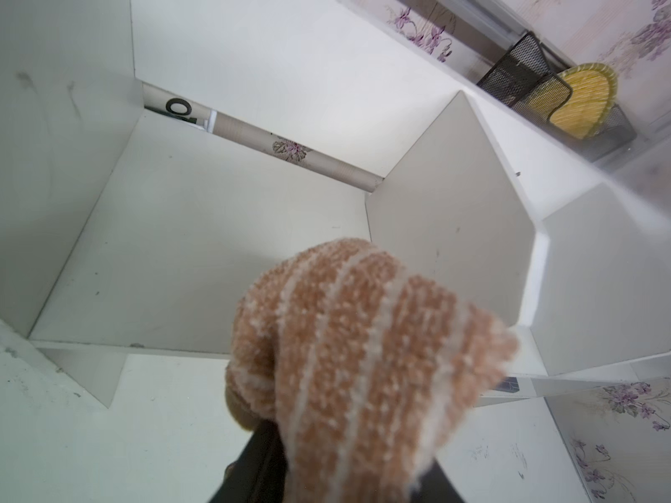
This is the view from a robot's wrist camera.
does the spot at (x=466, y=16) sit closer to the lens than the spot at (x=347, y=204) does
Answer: no
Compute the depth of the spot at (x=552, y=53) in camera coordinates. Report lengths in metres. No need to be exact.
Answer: 0.37 m
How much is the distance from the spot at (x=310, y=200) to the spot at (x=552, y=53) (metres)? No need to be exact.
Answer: 0.41 m
